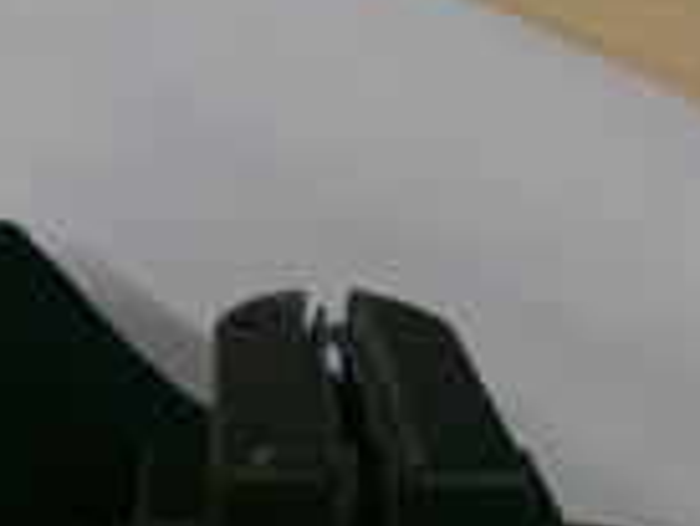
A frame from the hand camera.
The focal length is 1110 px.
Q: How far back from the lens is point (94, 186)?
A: 9.5 in
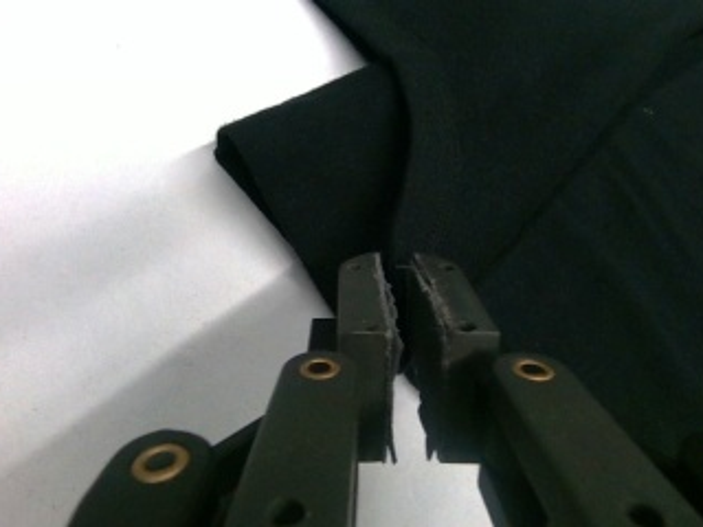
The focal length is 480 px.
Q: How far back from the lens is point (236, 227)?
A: 5.3 in
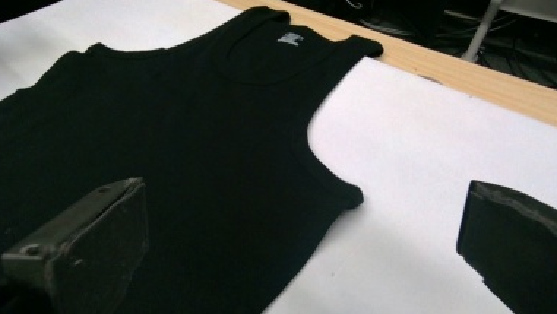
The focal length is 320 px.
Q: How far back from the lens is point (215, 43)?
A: 16.0 in
